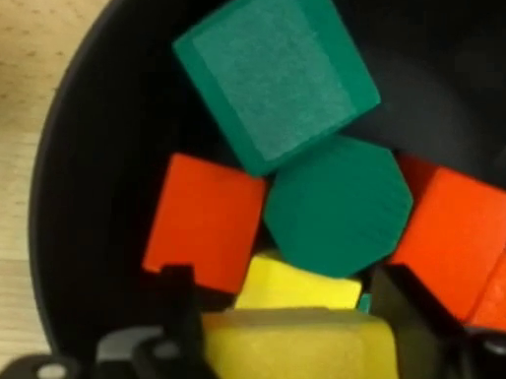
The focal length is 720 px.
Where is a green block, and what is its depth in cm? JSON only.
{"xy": [270, 56], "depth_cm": 17.3}
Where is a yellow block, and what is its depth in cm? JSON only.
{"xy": [283, 287], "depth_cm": 20.2}
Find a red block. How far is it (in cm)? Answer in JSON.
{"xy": [208, 214], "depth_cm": 19.6}
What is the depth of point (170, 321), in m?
0.140
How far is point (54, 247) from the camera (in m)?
0.178
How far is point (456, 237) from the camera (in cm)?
19.4
